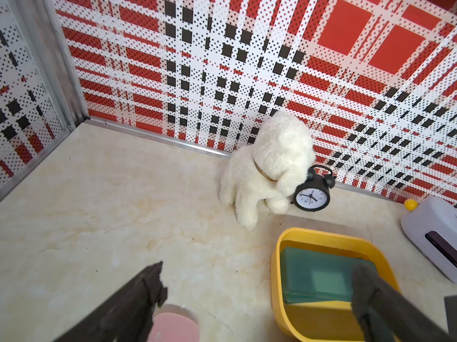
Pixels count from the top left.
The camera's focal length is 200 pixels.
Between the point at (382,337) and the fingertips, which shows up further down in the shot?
the point at (382,337)
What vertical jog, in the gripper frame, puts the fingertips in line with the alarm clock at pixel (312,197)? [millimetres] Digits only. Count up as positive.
-200
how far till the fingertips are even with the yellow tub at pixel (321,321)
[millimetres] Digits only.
131
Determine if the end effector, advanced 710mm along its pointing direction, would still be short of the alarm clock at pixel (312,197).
no
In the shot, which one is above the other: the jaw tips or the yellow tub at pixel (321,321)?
the jaw tips
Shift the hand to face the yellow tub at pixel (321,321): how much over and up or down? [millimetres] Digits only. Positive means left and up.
-117, -302
